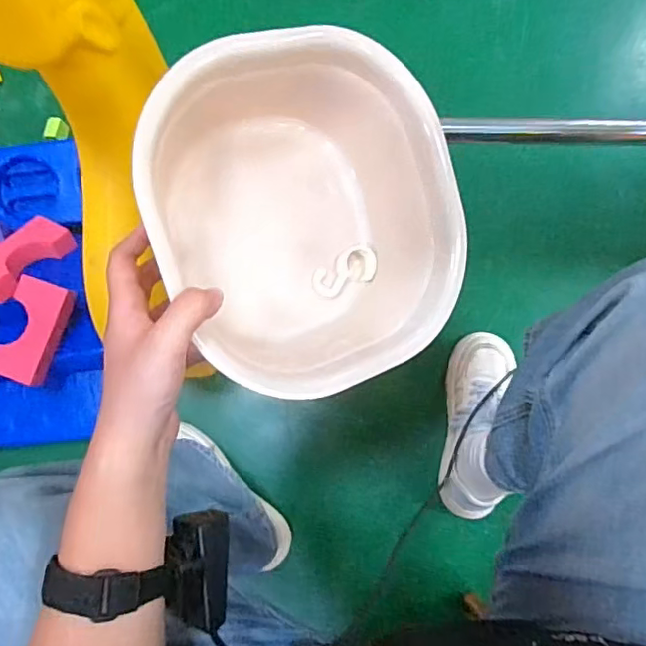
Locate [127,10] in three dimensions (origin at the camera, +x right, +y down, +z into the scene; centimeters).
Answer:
(-17.8, -28.5, 52.8)

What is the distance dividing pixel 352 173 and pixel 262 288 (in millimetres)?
127

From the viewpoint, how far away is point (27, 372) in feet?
2.69

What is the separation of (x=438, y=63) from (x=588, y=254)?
1.435ft

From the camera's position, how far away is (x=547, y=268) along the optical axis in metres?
0.95

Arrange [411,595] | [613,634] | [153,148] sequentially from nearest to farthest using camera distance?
[153,148]
[613,634]
[411,595]

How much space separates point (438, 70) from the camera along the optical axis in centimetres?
105.3

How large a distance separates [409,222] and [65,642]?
0.38 metres

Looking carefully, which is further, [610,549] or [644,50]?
[644,50]

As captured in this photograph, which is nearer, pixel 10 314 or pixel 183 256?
pixel 183 256

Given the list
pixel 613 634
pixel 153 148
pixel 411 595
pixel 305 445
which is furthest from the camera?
pixel 305 445

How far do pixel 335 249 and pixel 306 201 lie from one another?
0.05m

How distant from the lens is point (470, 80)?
104.3 cm

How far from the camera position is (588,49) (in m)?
1.00

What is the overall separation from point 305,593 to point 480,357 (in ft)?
1.48

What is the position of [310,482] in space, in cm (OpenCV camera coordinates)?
(-2.0, 25.7, 93.0)

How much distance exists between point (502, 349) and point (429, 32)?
1.938 ft

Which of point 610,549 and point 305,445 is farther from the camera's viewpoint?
point 305,445

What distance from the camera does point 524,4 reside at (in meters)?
0.98

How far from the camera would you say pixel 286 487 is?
0.93 m

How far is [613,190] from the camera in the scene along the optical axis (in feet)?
2.99

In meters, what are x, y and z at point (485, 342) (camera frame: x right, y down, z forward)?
(0.240, 0.029, 0.854)

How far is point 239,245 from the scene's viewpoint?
46.3 cm
